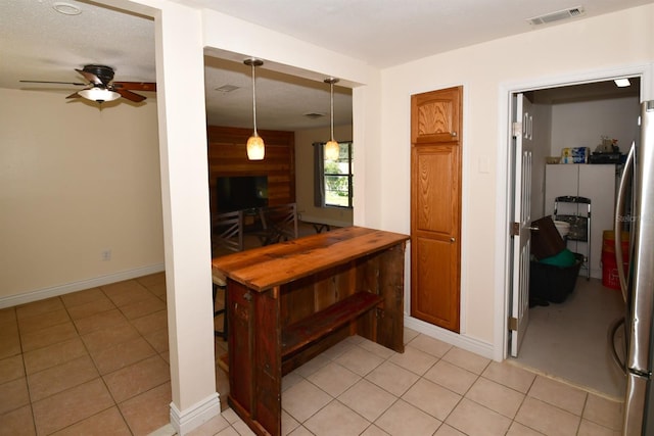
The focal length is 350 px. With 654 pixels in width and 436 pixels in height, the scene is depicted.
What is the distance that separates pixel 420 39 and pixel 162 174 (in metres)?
1.93

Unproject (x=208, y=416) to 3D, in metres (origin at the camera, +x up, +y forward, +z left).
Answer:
(-1.21, 2.13, 0.72)

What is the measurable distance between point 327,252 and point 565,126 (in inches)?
173

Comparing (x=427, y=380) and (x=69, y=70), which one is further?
(x=69, y=70)

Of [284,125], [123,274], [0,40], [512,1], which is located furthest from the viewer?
[284,125]

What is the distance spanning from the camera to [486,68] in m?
2.59

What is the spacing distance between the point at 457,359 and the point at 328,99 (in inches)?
128

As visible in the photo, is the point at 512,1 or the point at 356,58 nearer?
the point at 512,1

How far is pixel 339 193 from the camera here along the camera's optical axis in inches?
305

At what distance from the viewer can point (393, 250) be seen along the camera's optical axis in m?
2.81

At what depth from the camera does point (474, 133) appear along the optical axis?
2.70 meters

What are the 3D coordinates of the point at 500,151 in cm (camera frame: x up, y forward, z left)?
(49, 257, -128)

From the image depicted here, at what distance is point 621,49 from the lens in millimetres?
2053

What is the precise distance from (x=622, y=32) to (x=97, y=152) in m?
5.04

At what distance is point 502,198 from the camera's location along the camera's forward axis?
260cm

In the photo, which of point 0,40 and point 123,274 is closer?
point 0,40

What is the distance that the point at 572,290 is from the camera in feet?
13.1

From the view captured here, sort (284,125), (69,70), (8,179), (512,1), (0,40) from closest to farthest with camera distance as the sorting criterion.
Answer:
(512,1)
(0,40)
(69,70)
(8,179)
(284,125)

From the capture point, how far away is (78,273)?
13.9ft

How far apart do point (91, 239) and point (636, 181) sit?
5114mm

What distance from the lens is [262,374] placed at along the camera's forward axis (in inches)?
78.6

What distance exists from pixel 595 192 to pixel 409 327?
3.21 m

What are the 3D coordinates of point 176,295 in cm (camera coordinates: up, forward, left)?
(-43, 193, 84)
